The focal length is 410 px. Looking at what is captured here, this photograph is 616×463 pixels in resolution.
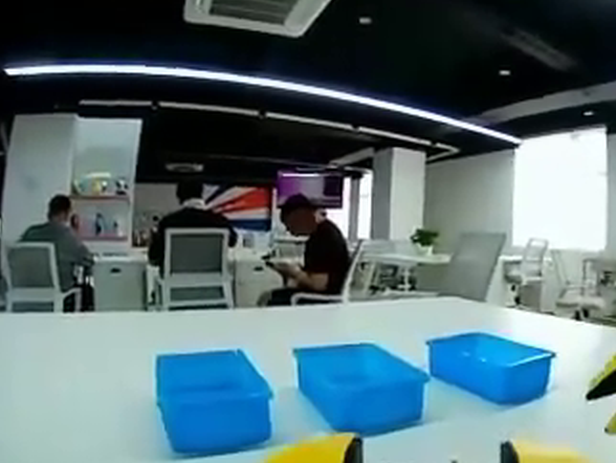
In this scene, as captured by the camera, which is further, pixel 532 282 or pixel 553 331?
pixel 532 282

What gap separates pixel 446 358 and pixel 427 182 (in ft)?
16.545

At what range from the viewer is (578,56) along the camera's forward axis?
8.715 feet

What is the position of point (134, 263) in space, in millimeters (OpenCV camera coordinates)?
(-1351, 215, 2910)

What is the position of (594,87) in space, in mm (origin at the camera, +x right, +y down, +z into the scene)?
(2727, -1530, 3106)

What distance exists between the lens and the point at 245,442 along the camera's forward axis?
0.372 m

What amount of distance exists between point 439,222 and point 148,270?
12.042 ft

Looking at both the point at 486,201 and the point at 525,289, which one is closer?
the point at 525,289

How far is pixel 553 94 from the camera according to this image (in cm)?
350.3

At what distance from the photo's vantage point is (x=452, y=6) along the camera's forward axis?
241.8 centimetres

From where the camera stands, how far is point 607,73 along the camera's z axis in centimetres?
277.1

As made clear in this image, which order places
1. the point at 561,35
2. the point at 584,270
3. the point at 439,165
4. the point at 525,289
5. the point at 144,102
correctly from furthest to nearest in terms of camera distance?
1. the point at 439,165
2. the point at 144,102
3. the point at 525,289
4. the point at 584,270
5. the point at 561,35

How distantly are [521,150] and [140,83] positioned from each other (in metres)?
4.579

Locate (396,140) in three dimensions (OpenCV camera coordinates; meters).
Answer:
(1.098, -1.164, 4.985)

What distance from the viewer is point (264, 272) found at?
309.6 centimetres

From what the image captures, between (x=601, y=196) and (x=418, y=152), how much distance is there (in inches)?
93.23

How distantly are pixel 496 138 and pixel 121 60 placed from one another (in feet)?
13.835

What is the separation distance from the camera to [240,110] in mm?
4706

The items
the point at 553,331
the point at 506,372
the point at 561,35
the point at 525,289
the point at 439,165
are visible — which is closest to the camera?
the point at 506,372

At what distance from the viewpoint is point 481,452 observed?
32.8cm

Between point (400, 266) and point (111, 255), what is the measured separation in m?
2.846

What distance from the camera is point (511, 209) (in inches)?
168.93

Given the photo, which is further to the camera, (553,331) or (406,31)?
(406,31)
